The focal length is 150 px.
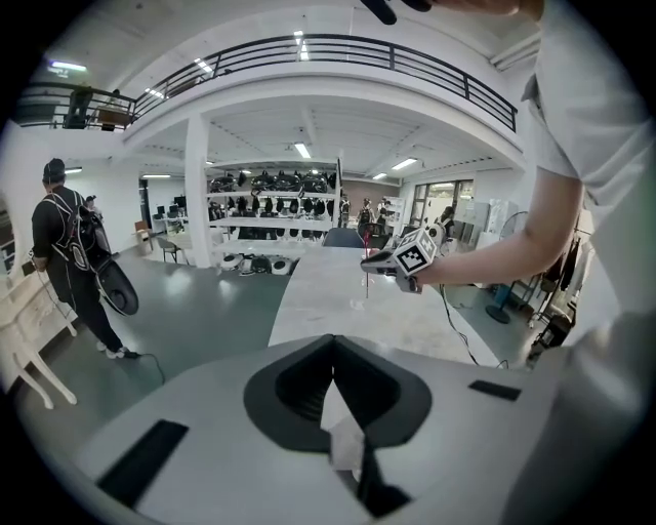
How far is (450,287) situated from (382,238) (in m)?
1.648

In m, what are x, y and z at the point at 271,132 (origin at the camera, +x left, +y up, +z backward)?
(1.369, 2.945, -2.807)

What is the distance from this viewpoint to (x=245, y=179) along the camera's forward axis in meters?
2.322

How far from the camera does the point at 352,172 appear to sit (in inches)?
194.38

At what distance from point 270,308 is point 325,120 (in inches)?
129.43

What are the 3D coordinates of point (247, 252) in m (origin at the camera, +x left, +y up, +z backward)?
(1.302, 0.141, -2.245)

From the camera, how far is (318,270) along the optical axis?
32.02 inches

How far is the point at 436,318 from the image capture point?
48.0cm

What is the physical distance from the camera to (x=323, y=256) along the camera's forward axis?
100.8 cm

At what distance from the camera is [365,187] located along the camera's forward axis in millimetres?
5104

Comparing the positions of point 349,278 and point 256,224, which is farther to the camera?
point 256,224

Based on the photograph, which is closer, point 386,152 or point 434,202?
point 386,152

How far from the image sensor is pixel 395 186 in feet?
16.409

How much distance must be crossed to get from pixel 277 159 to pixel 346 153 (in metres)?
3.197

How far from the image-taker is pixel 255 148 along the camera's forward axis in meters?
3.653

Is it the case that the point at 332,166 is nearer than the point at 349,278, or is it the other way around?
the point at 349,278

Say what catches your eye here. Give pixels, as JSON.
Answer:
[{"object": "backpack", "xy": [72, 246]}]

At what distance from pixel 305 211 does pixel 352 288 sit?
2153 millimetres
